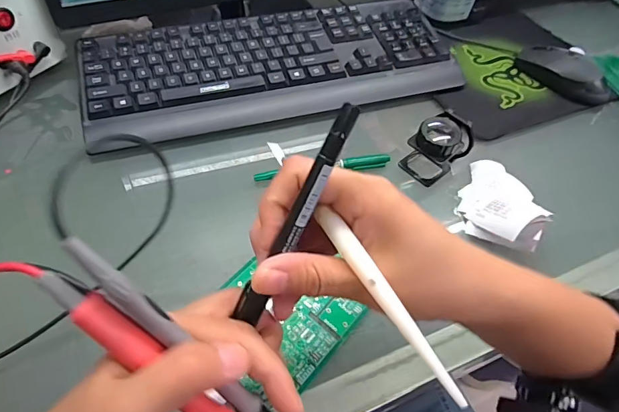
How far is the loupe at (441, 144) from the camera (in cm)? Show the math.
Edges: (461, 119), (412, 178)
True size ~ 7.7 cm
Size in pixels = sqrt((461 - 412)**2 + (178 - 119)**2) = 77 px
Focal length ~ 400 px
Distance from the camera = focal length * true size / size in pixels = 400 * 7.7 / 77 = 40.0 cm
